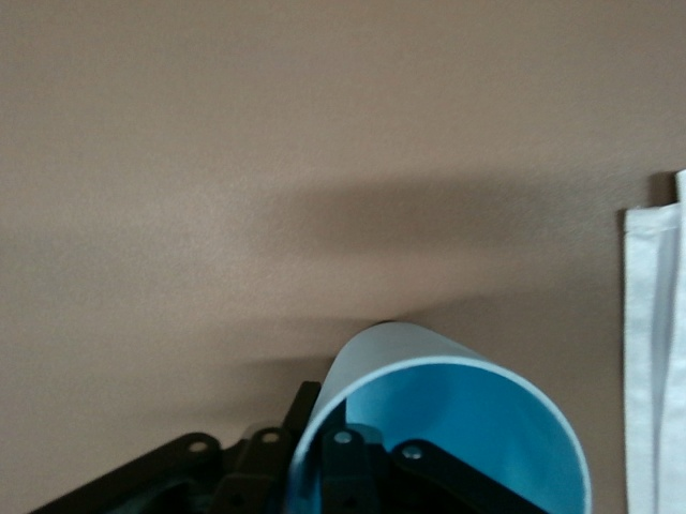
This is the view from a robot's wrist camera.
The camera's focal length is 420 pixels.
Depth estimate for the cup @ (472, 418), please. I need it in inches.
6.8
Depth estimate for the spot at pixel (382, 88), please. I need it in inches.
6.9
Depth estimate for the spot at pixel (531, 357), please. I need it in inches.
7.2
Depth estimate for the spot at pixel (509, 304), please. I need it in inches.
7.1
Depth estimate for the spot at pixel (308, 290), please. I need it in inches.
7.2
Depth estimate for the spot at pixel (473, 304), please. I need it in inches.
7.1
